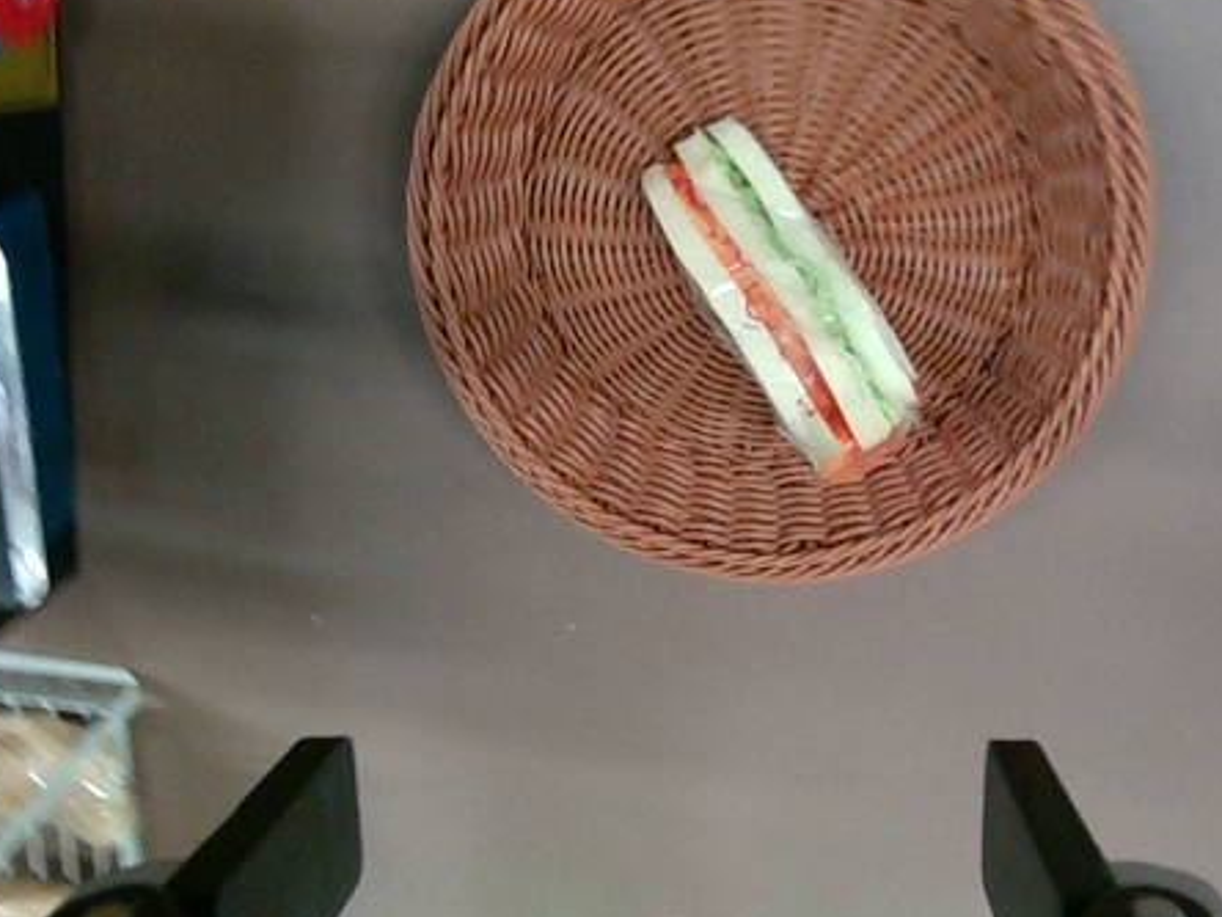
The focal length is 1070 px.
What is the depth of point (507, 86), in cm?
42.4
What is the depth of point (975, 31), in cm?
42.0
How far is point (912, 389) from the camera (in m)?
0.384
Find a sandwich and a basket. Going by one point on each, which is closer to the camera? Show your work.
Sandwich: pixel (783, 298), depth: about 39.8 cm
Basket: pixel (532, 400), depth: about 47.4 cm
Comparison: 39.8 < 47.4
Closer: sandwich
